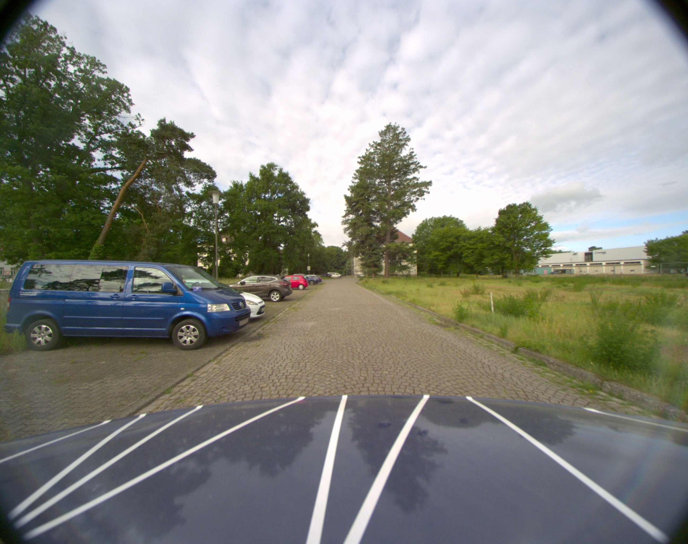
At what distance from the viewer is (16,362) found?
15.9 ft

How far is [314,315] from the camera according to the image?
9.94 metres

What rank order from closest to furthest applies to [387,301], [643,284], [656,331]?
[656,331]
[387,301]
[643,284]

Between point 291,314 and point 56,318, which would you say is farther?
point 291,314

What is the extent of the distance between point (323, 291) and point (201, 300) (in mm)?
17108

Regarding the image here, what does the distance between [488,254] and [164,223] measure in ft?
150

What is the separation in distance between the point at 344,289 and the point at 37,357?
1951cm

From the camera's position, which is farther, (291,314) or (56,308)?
(291,314)

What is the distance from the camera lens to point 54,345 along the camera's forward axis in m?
5.10

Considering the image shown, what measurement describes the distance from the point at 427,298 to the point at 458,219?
2361 inches

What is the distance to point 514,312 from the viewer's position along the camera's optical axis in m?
7.00

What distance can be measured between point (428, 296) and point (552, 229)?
1200 inches

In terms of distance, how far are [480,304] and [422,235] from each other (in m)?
66.4

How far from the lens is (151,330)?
5080 mm

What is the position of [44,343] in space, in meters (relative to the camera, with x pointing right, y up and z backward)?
(-6.31, -1.45, -5.06)

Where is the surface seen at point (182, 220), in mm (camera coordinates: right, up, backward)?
(-29209, 9671, -43419)

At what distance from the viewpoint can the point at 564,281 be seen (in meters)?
22.9

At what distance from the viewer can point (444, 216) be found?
6716cm

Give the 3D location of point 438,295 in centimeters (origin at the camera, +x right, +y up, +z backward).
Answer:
(610, -137, -1590)

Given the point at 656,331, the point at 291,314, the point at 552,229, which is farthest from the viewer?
the point at 552,229

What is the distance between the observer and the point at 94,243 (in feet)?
98.7

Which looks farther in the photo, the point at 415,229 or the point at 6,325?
the point at 415,229

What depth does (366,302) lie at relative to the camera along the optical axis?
13259mm
